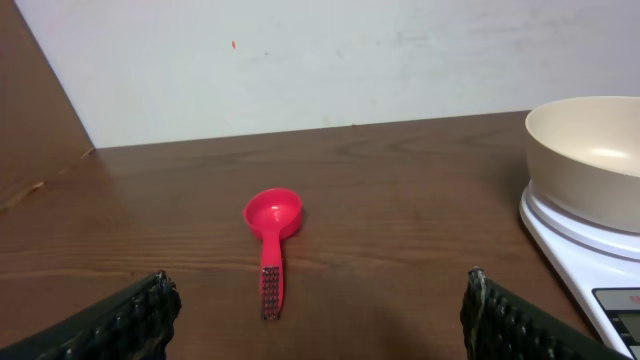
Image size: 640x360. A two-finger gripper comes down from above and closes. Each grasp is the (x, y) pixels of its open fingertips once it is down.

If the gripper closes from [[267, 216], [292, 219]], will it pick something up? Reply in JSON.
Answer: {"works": false, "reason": "too_narrow"}

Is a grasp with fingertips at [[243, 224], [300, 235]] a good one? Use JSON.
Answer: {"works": true}

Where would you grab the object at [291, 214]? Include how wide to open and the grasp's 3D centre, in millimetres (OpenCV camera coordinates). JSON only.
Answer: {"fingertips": [[243, 225], [301, 234]], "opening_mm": 74, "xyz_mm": [-58, 56, 366]}

